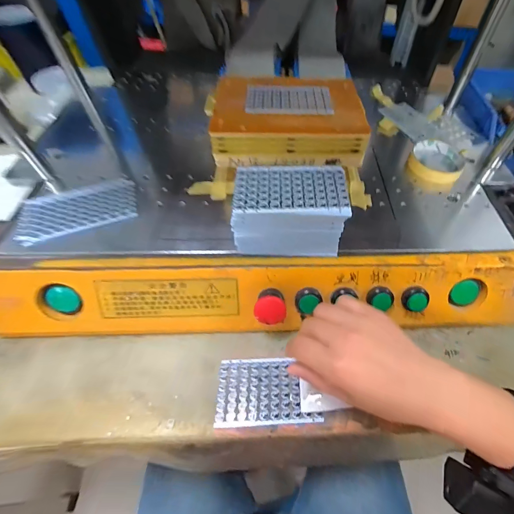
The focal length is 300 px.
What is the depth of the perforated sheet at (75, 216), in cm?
37.8
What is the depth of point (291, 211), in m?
0.304
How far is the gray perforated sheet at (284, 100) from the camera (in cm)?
40.9
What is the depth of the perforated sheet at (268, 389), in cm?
33.5
